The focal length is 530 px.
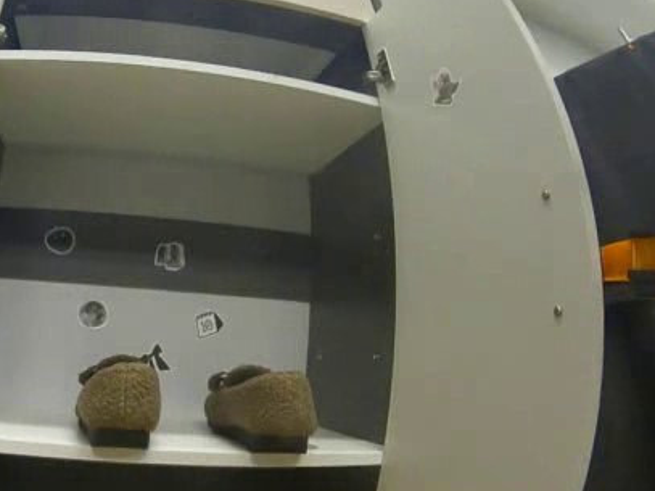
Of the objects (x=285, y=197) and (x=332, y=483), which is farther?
(x=285, y=197)

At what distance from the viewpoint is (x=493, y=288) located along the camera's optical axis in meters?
0.43

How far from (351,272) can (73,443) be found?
1.413ft

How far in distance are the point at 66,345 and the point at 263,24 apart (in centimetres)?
58.8

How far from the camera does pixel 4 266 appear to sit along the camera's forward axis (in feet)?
2.02

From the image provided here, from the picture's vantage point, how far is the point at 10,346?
1.965 feet

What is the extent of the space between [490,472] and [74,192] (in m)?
0.66

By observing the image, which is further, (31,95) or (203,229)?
(203,229)

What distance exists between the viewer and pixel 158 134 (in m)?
0.66

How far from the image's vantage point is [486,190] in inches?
17.84

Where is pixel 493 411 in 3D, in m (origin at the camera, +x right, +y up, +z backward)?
(0.148, -0.140, -0.396)

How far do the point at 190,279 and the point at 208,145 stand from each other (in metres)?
0.23

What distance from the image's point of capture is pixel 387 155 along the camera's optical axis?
24.80 inches

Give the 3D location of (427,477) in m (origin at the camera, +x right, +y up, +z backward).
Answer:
(0.113, -0.235, -0.447)

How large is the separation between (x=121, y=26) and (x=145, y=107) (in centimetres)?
17.3

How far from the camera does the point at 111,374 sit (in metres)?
0.40

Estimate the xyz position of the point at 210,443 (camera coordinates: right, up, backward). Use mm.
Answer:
(-110, -225, -473)

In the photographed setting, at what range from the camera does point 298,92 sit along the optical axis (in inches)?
22.49

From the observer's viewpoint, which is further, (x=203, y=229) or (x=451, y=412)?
(x=203, y=229)

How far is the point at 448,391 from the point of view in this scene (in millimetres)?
458

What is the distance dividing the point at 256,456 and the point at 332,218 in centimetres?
42.1
